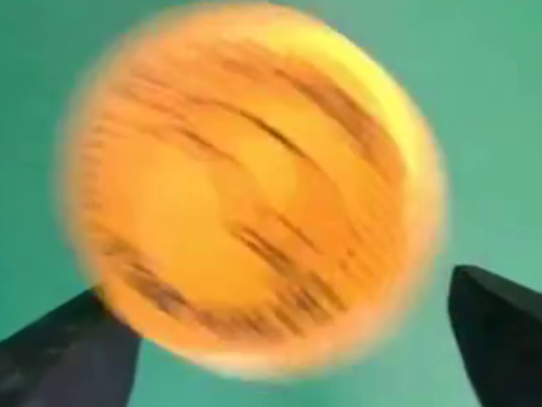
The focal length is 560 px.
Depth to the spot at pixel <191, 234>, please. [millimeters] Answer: ~88 millimeters
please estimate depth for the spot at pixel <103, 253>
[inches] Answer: ~3.4 inches
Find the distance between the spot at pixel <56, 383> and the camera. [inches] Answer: ~2.7 inches
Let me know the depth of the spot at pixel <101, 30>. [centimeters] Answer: ~17.0 centimeters
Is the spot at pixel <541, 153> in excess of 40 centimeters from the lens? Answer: no
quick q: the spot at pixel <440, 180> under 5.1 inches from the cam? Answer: no
